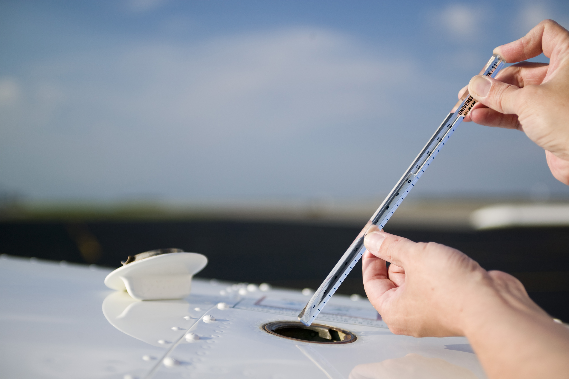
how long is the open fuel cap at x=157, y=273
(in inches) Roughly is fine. Somewhere around 3 in.
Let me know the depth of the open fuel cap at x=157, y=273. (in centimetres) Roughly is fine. 48 cm or so.
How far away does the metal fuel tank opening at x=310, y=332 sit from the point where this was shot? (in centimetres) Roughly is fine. Its depth is about 47 cm.
